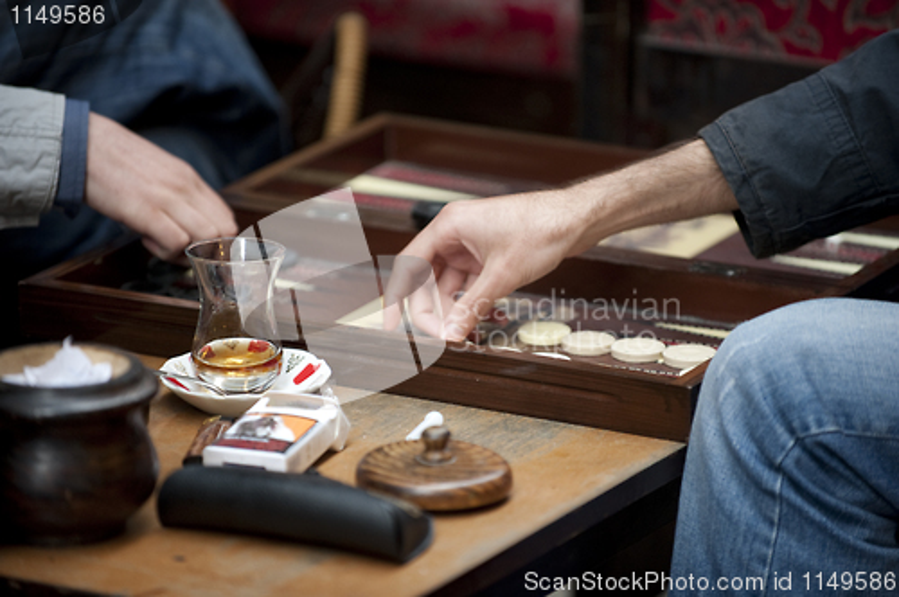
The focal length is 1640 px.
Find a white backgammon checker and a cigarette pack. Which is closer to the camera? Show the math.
White backgammon checker: at (637, 349), depth ≈ 111.9 cm
Cigarette pack: at (281, 434), depth ≈ 92.8 cm
Comparison: 92.8 < 111.9
Answer: cigarette pack
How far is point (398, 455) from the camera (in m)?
0.930
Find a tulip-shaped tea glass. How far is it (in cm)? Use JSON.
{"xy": [236, 311], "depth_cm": 102.2}
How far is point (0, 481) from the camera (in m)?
0.855
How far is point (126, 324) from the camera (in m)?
1.126
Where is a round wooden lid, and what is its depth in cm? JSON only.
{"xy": [437, 472], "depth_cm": 91.0}
